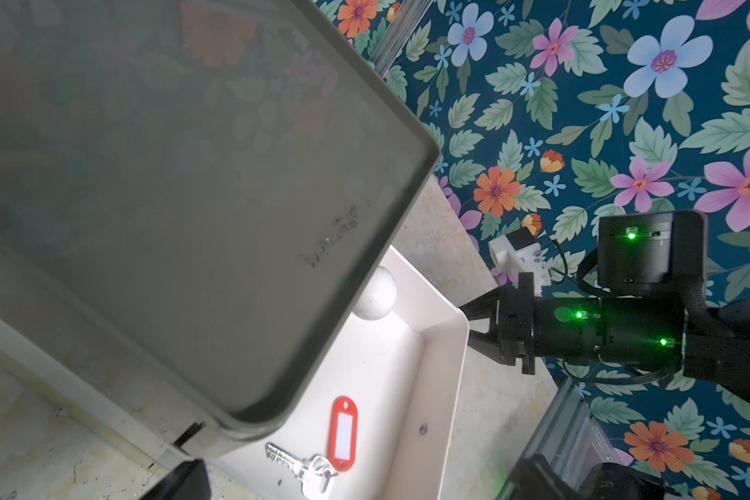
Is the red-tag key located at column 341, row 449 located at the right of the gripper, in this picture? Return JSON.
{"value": false}
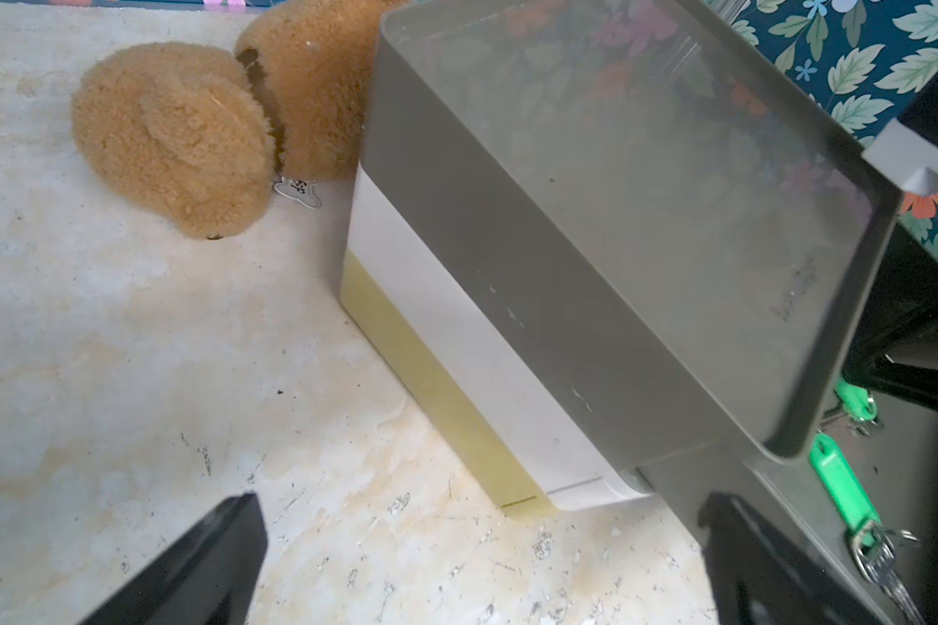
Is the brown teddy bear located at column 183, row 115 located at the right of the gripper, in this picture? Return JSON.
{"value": false}
